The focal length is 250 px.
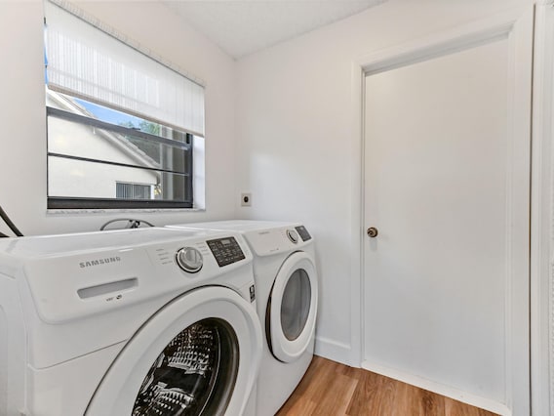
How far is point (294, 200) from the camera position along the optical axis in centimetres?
175

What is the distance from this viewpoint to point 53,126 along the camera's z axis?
1.22 m

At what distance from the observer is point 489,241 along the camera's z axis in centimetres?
120

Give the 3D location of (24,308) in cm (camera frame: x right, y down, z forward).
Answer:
(-48, 19, 49)

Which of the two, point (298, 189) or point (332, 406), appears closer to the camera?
point (332, 406)

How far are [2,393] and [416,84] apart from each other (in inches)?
78.1

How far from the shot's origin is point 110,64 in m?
1.30

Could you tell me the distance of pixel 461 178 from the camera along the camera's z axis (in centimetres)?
126

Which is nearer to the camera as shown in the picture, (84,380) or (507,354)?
(84,380)

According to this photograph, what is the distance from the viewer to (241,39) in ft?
5.87

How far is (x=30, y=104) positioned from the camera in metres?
1.07

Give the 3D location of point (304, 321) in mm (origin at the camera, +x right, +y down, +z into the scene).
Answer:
(167, 664, 1436)

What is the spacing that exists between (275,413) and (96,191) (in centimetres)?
144

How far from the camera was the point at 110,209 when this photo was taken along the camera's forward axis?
4.36ft

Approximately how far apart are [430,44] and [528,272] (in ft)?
4.09

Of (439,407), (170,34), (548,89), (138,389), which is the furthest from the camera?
(170,34)

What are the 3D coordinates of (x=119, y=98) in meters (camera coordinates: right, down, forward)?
(-0.82, -0.58, 1.34)

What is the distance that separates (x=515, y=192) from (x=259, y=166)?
1508 mm

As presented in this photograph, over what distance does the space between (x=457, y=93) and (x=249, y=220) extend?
1.52 metres

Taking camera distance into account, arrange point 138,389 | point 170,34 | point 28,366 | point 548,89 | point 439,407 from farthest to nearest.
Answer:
1. point 170,34
2. point 439,407
3. point 548,89
4. point 138,389
5. point 28,366

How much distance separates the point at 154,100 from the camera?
149 cm

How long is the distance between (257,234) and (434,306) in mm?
1097

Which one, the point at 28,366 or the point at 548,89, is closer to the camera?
the point at 28,366
